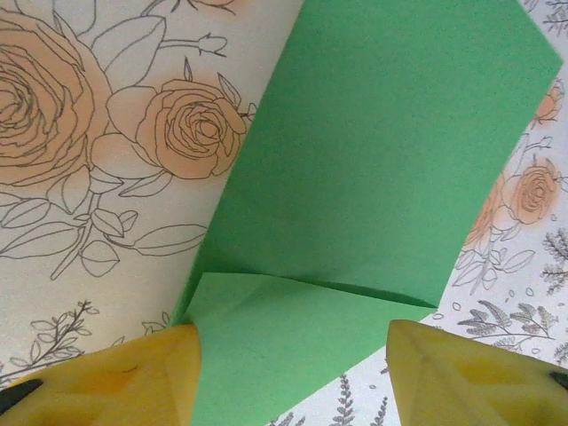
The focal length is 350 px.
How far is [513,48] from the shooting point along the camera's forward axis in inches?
4.96

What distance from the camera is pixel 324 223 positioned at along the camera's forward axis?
112 millimetres

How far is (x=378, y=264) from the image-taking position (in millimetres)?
124

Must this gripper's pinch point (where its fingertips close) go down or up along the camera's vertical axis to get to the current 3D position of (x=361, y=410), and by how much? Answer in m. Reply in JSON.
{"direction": "down", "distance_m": 0.045}

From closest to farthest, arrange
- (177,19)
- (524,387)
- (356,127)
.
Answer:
(524,387) → (177,19) → (356,127)

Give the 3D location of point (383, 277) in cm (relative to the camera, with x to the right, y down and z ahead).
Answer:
(3.5, 2.3, 12.6)

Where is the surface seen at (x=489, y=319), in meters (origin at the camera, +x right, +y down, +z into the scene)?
(0.093, 0.048, 0.157)

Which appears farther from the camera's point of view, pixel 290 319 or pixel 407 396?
pixel 290 319

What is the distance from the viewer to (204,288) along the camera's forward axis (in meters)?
0.101

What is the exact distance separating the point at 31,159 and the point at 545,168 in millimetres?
188

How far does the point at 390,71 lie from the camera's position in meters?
0.108

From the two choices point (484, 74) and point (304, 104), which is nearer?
point (304, 104)

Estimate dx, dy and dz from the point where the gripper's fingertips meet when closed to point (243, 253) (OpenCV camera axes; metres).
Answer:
(-0.015, -0.022, 0.011)

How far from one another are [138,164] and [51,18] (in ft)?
0.120

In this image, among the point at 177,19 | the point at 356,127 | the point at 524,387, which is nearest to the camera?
the point at 524,387

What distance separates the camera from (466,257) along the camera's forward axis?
14.3 cm

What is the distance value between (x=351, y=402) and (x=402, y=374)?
64 mm

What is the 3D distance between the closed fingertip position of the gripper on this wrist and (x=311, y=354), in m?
0.031

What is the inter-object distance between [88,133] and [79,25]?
2.4cm

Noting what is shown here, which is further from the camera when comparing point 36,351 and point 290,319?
point 290,319

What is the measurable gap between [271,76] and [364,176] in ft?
0.140

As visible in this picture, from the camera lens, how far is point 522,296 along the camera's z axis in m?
0.163

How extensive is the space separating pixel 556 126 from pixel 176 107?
0.157 m

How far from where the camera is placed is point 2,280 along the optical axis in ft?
0.273

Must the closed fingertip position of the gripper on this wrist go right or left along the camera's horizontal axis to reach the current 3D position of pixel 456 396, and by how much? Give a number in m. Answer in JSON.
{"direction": "right", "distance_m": 0.026}

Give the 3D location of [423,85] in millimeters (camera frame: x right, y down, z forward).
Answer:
(45, -42, 114)

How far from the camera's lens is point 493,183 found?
5.52 inches
